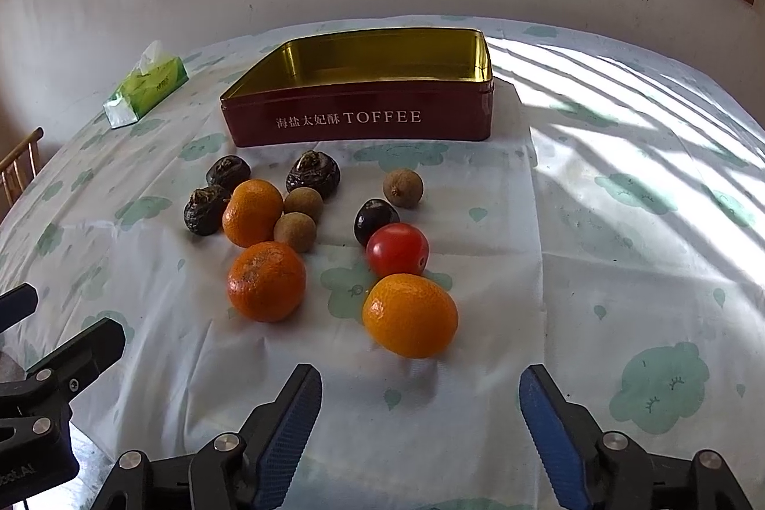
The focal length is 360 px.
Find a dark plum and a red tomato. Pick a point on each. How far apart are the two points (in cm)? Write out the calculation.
Dark plum: pixel (376, 221), depth ~ 19.1 cm
Red tomato: pixel (398, 250), depth ~ 17.1 cm
Difference in the image plane ~ 2.2 cm
Depth difference = 19.1 - 17.1 = 2.0 cm
Total distance = sqrt(difference in the image plane**2 + depth difference**2) = sqrt(2.2**2 + 2.0**2) = 3.0 cm
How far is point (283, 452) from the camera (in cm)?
7.7
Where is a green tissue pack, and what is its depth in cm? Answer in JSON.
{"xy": [147, 83], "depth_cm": 37.5}
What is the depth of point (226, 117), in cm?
26.1
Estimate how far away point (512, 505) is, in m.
0.12
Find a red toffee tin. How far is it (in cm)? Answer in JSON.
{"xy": [359, 121], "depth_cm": 26.2}
